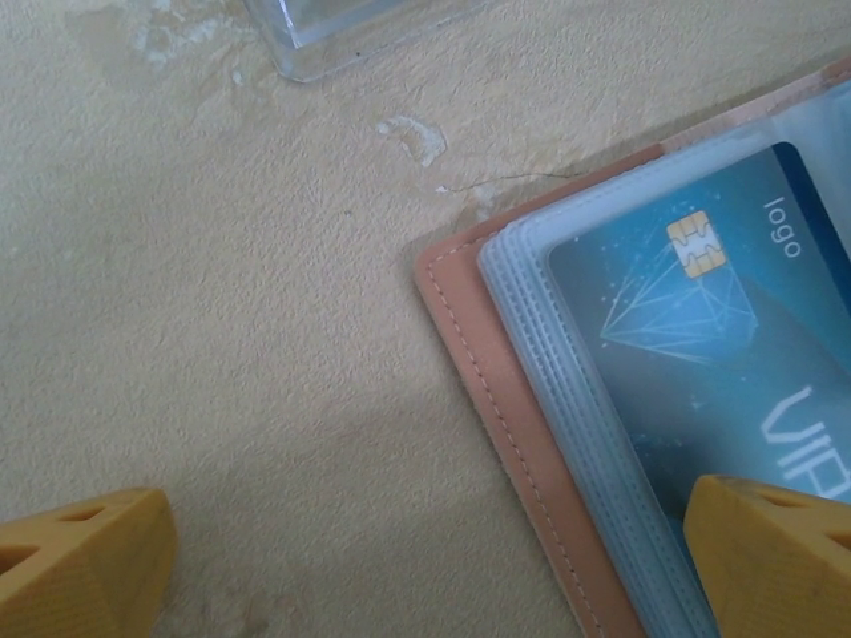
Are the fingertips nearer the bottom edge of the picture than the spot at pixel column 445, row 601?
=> No.
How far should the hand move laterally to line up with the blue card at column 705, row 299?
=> 5.2 cm right.
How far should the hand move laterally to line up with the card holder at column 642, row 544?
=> 4.1 cm right.
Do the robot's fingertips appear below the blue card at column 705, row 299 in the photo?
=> Yes.
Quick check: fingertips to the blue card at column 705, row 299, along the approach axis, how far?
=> ~1.9 cm.
